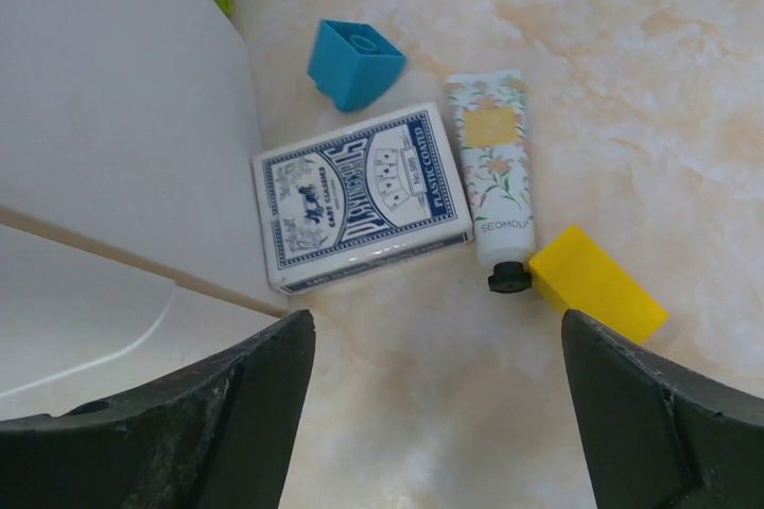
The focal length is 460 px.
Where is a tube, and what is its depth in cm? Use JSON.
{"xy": [485, 95], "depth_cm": 22.3}
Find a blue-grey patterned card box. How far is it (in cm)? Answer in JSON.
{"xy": [364, 207], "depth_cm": 19.9}
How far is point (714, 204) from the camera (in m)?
0.20
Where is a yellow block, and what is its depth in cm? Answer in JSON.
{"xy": [583, 281], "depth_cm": 17.4}
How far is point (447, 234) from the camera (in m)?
0.19
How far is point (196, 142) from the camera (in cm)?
17.3
